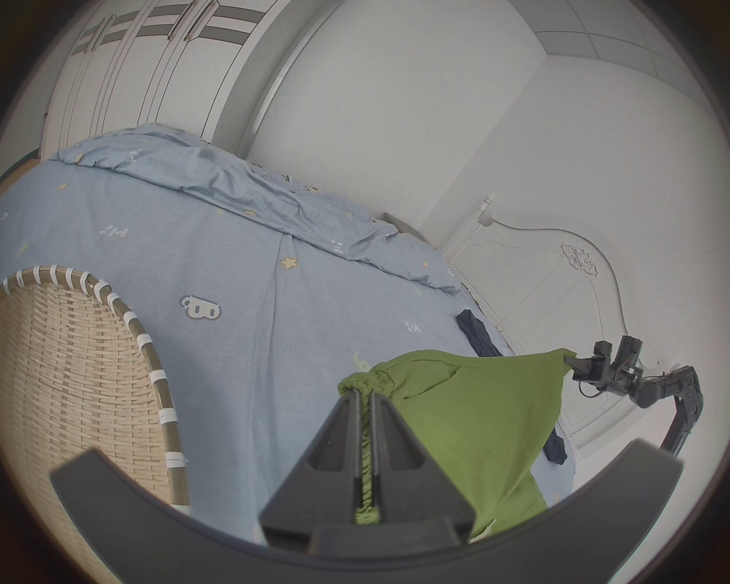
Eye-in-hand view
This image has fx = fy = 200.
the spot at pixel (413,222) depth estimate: 1.733 m
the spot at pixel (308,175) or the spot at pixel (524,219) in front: the spot at pixel (524,219)
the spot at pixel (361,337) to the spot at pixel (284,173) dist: 1.376 m
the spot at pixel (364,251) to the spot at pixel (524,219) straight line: 1.027 m
